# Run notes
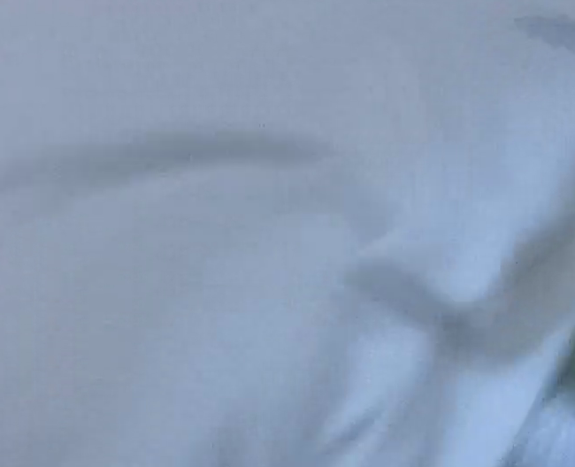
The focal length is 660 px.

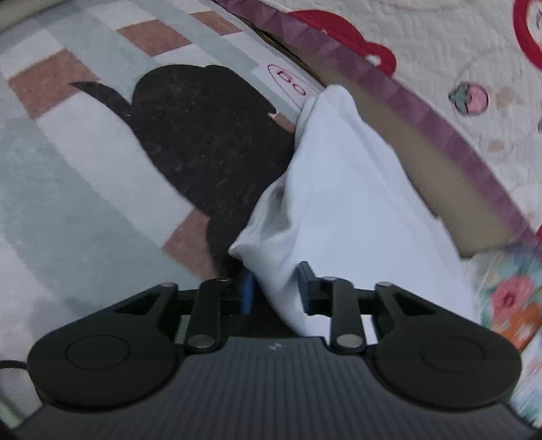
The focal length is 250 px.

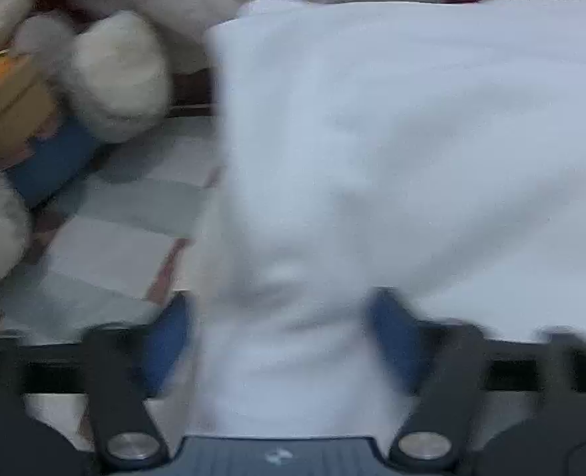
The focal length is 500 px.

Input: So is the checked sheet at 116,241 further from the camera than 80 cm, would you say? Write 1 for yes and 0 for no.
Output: 0
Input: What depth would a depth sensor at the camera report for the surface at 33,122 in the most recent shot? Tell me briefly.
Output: Roughly 39.3 cm from the viewpoint.
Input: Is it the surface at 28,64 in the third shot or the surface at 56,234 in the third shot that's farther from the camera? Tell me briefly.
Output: The surface at 56,234 in the third shot is further.
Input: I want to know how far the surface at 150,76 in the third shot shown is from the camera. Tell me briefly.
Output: Approximately 44.7 cm.
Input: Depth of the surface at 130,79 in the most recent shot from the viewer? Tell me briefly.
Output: The surface at 130,79 in the most recent shot sits about 43.0 cm away.
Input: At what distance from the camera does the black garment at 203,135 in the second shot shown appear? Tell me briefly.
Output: That's 19.7 cm.
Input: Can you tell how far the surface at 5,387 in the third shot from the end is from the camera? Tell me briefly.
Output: I'd say 21.9 cm.
